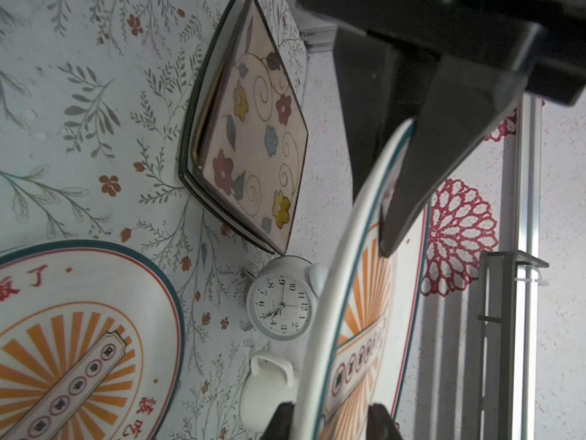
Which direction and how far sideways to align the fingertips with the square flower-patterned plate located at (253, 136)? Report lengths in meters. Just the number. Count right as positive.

-0.097

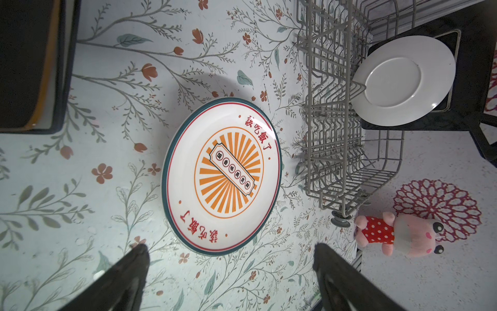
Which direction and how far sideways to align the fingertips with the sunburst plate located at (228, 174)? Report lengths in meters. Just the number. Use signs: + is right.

-0.010

